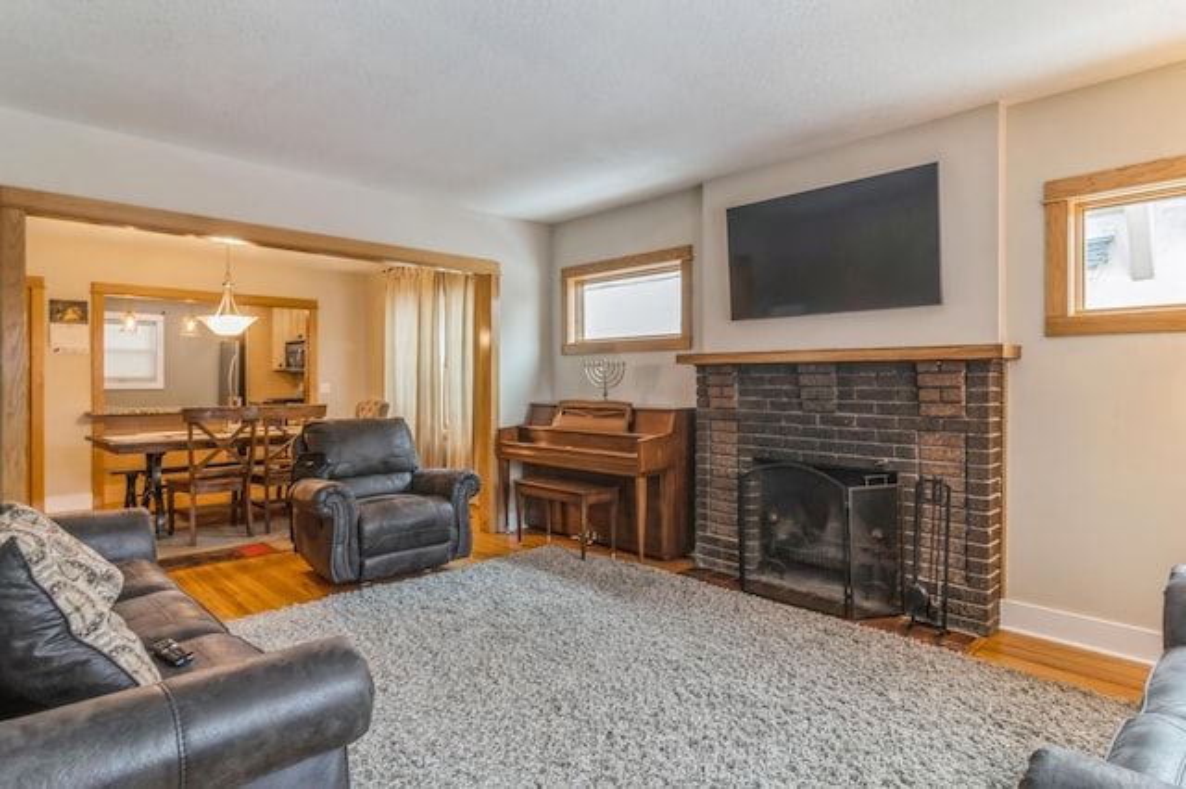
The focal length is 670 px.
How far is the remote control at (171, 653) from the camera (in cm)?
177.2
